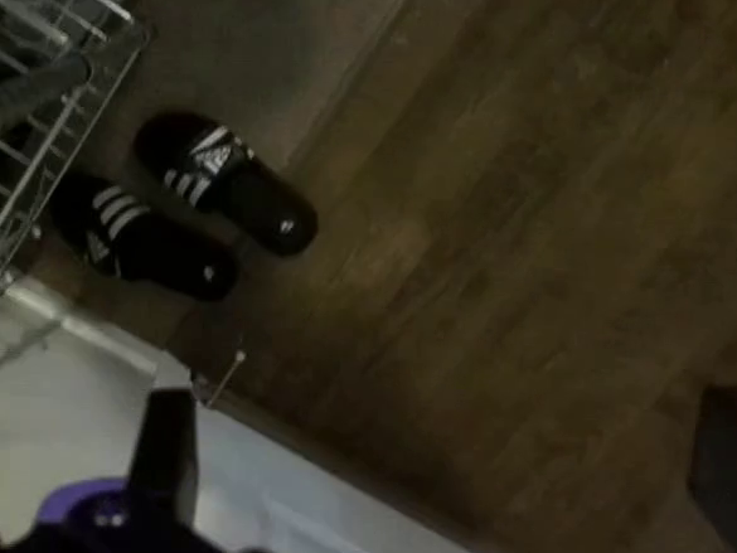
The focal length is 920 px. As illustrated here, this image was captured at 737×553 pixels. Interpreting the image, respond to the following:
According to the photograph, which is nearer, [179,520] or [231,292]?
[179,520]

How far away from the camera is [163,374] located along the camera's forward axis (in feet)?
4.360

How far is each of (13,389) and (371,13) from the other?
0.691 metres

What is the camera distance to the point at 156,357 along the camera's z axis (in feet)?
4.482

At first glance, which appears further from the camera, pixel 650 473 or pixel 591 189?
pixel 650 473

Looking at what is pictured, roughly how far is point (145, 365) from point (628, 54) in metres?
0.812

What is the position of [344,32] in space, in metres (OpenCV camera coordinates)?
(-0.036, -0.334, 1.298)

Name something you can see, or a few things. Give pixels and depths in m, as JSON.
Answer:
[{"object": "dark brown wood-grained floor", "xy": [599, 239], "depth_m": 1.440}]

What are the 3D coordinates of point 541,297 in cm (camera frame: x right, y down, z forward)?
(26.2, 3.5, 145.7)

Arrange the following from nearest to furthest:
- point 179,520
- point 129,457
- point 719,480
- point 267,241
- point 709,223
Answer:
1. point 179,520
2. point 719,480
3. point 129,457
4. point 267,241
5. point 709,223

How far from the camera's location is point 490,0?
1.312 m

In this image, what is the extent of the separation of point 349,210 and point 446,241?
0.508 feet

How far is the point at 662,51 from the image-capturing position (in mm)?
1365

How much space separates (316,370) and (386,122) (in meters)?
0.395

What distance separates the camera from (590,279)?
145.8 centimetres

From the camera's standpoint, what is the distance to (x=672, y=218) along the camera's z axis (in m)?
1.444

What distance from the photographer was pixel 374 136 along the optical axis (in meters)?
1.347

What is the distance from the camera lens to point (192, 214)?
1345 mm
